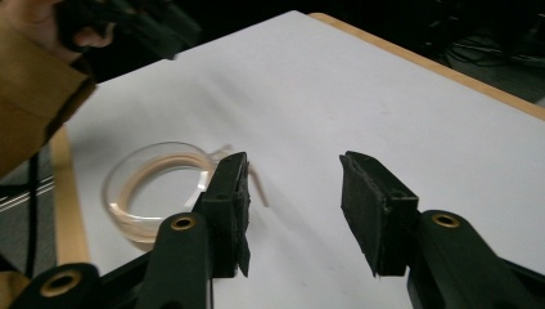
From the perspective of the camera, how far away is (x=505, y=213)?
261 mm

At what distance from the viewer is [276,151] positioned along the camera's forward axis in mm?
339

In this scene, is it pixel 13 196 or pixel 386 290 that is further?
pixel 13 196

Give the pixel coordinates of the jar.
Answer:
[157,187]

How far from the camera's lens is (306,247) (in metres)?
0.256

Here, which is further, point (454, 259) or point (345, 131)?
point (345, 131)

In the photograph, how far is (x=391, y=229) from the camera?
0.230 ft

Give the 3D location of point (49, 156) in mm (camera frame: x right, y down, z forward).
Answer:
(-300, 3, 374)

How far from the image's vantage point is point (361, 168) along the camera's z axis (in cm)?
8.6

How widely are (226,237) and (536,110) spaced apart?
0.449 metres

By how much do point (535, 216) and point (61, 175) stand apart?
517mm

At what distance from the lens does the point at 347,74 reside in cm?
43.6

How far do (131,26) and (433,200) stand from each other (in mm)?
332

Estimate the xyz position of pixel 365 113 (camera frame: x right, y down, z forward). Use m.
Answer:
(0.125, -0.053, 0.371)

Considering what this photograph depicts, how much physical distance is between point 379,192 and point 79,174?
0.384m

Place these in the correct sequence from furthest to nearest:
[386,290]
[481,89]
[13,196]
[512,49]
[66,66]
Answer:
[512,49] → [13,196] → [481,89] → [66,66] → [386,290]

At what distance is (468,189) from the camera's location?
0.923 feet

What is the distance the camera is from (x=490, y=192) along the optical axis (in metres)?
0.277
